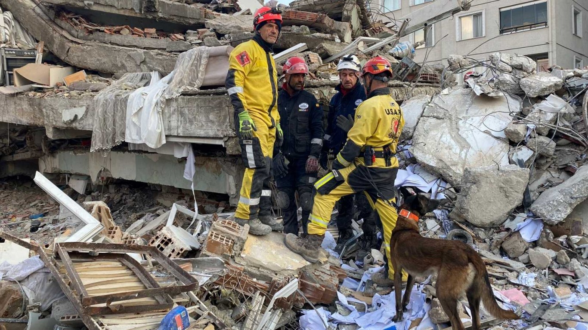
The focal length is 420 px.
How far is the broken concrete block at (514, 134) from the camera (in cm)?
527.3
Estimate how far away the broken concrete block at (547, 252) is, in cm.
429.3
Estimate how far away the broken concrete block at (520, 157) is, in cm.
521.5
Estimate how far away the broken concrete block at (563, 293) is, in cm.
376.2
